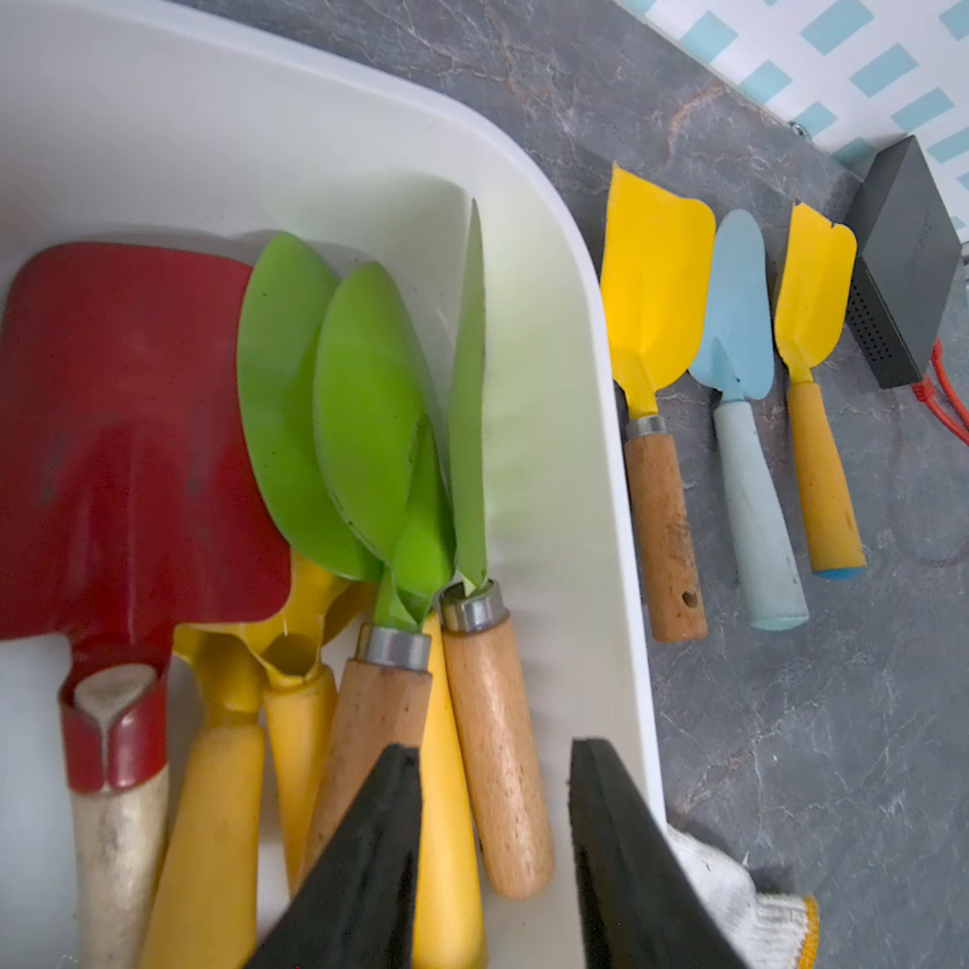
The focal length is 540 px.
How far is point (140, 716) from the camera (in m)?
0.11
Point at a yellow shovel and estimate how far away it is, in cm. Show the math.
Pixel: (660, 230)
Endpoints: (650, 619), (659, 188)
Apparent span = sqrt((659 - 650)^2 + (619 - 188)^2) = 431 px
Actual span ≈ 17.8 cm
Distance = focal length * actual span / apparent span = 540 * 17.8 / 431 = 22.3 cm
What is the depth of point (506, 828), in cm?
14.7
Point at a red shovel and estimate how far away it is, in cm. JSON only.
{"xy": [111, 533], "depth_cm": 11.7}
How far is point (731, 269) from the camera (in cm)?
27.9
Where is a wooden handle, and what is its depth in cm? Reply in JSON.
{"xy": [671, 583], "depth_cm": 21.4}
